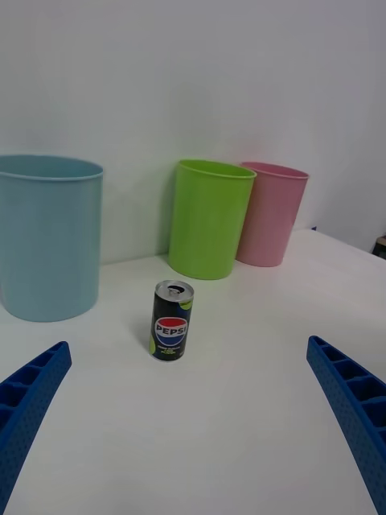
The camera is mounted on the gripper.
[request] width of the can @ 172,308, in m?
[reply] Approximately 0.050 m
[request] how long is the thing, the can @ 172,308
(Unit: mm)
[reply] Approximately 112 mm
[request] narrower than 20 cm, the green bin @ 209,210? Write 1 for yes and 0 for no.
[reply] 1
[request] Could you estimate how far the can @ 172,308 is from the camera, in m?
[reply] Approximately 0.402 m
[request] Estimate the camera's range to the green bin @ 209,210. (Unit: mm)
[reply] Approximately 603 mm
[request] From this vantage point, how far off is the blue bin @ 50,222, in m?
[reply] Approximately 0.414 m
